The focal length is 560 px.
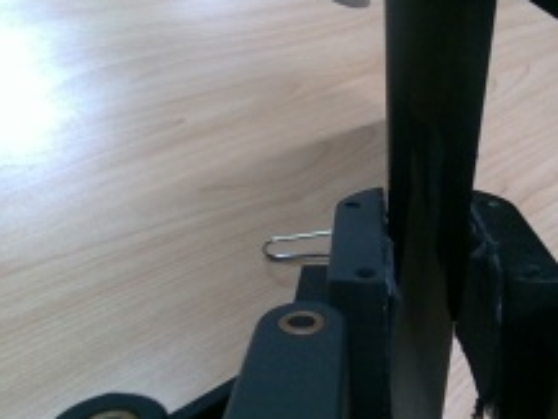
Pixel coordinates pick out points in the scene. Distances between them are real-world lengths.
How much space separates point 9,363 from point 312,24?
35.8 cm

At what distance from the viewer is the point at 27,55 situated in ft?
1.251

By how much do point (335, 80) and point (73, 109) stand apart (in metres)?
0.185

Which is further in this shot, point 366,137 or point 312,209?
point 366,137

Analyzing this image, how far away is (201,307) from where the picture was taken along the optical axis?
273 millimetres

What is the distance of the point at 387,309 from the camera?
0.080 m

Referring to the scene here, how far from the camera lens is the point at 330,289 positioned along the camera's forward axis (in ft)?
0.260

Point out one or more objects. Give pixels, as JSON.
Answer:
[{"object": "small wire clip", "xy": [297, 242]}]

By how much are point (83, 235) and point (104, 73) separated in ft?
0.454

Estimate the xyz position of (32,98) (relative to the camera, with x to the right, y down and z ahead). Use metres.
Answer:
(-0.142, -0.064, 0.354)

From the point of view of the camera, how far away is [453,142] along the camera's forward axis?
0.077m

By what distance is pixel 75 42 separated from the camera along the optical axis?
0.402 metres

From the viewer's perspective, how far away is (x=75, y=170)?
31.9 cm

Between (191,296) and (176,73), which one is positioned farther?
(176,73)

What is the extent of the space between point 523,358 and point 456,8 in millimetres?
49

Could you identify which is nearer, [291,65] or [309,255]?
[309,255]

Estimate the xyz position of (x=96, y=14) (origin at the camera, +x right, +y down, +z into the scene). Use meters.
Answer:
(-0.129, -0.140, 0.431)

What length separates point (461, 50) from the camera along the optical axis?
0.231 ft
